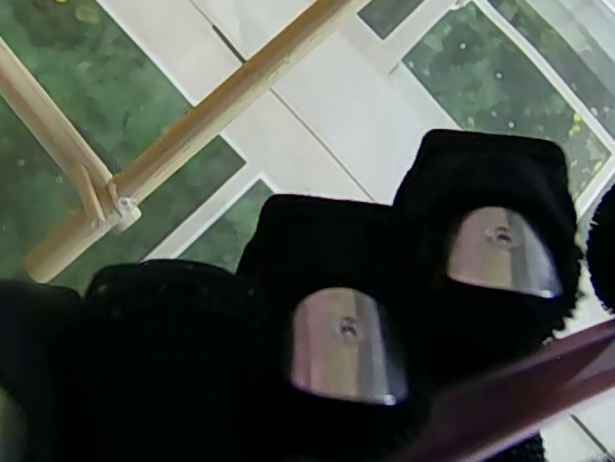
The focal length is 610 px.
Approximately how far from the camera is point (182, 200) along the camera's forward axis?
1.380 feet

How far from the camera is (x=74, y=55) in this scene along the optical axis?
401 millimetres

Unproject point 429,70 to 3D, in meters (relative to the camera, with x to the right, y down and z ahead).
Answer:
(0.095, -0.126, 0.471)

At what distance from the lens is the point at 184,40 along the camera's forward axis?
1.399 ft

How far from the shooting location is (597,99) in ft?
1.660

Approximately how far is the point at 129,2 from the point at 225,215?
0.540 feet

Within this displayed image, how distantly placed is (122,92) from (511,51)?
0.306 meters

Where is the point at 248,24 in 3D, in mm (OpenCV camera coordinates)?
(-44, -154, 440)

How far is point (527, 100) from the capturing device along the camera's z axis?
491 millimetres

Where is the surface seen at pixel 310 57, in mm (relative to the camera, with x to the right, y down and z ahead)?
(2, -130, 449)

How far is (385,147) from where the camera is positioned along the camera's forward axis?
0.460 m

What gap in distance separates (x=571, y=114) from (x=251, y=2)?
274 millimetres

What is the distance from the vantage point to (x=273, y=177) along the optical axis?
43.8 centimetres

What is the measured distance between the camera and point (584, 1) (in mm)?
508

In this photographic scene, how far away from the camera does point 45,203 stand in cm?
39.4
